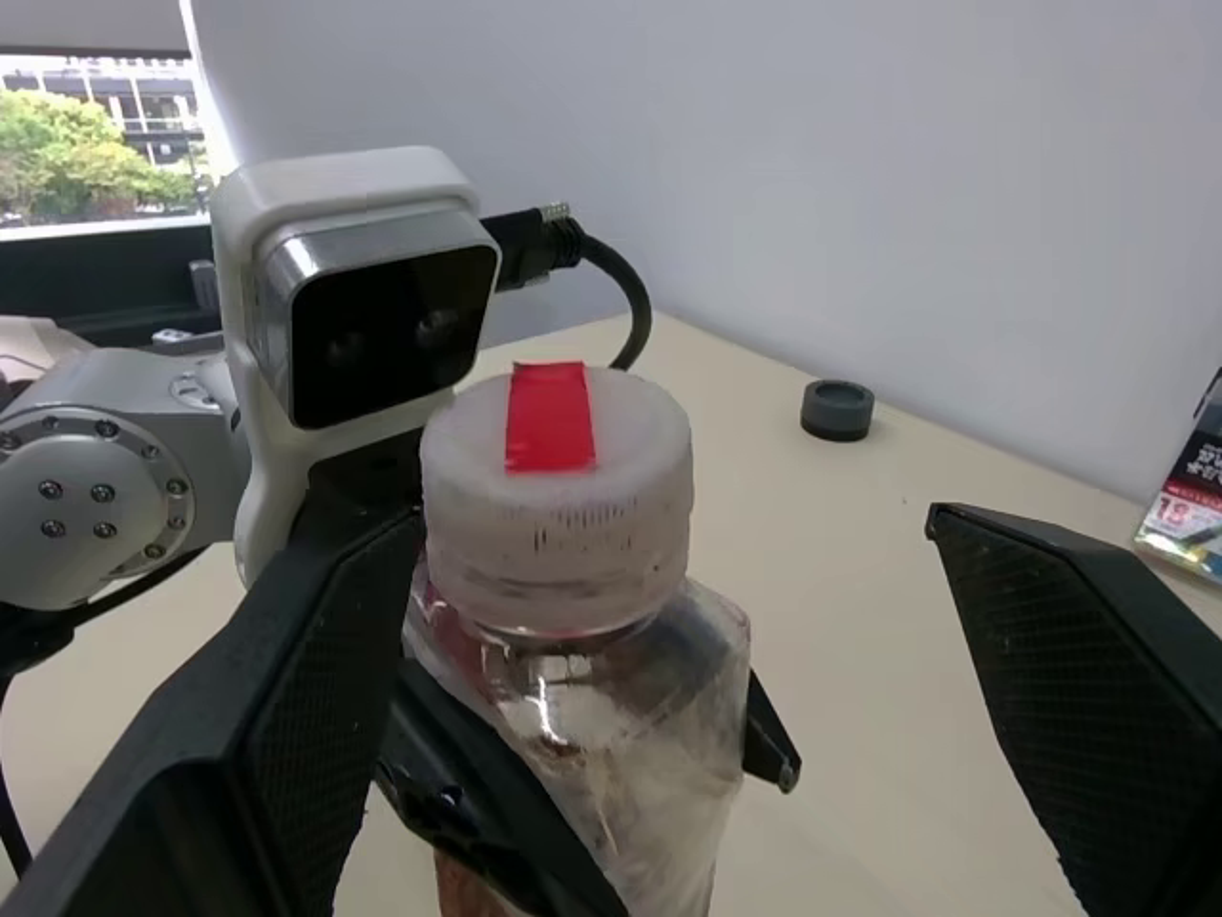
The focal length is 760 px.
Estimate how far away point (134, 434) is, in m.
0.210
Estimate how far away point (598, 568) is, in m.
0.101
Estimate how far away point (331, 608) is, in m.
0.071
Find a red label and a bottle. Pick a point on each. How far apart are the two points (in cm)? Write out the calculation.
Red label: at (548, 428), depth ≈ 10.5 cm
Bottle: at (558, 616), depth ≈ 10.4 cm
Offset across the image ≈ 2.6 cm
Depth offset = 10.5 - 10.4 = 0.1 cm
Distance = √(offset across the image² + depth offset²) = √(2.6² + 0.1²) = 2.6 cm
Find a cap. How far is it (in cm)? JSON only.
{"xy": [554, 553], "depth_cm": 9.8}
